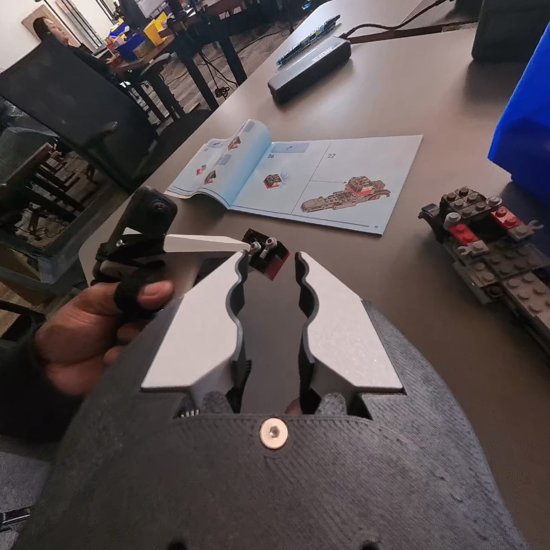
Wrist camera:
Guess how far the surface at <87, 134> is from the lens.
~110.2 centimetres.
how far away is the surface at <213, 247> from the camera in this shot
~16.1 centimetres.
Tell me which of the surface at <488, 144> and the surface at <110, 7> is more distant from the lens.
The surface at <110, 7>.
Q: distance between the surface at <148, 127> and the surface at <488, 144>?
~169.4 centimetres.
Estimate the camera's range to the surface at <74, 163>.
~402.3 centimetres.
